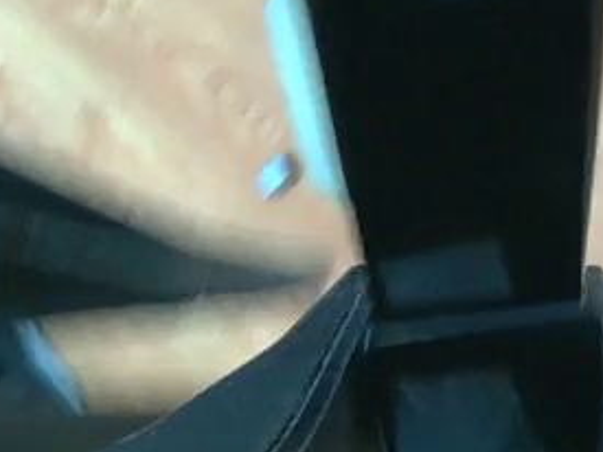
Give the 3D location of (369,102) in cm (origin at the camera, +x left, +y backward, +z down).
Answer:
(-0.7, -9.2, -1.2)

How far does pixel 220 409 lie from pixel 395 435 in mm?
36

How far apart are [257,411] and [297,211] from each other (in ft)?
1.086

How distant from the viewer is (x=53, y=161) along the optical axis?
538 millimetres

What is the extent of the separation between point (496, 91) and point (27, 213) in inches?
4.69

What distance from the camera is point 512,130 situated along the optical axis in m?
0.094

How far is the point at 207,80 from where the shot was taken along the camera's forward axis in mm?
469

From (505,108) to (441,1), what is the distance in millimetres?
15

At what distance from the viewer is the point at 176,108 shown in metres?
0.481

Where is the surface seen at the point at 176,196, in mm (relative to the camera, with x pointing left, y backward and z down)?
(57, -475, -15)

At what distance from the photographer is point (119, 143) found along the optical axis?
0.506m

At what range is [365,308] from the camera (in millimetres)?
127

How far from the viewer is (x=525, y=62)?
0.087 metres

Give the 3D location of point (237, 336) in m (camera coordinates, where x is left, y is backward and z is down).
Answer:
(0.026, -0.441, 0.050)

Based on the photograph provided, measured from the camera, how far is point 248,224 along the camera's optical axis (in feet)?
1.449

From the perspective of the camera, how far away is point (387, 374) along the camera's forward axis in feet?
0.396
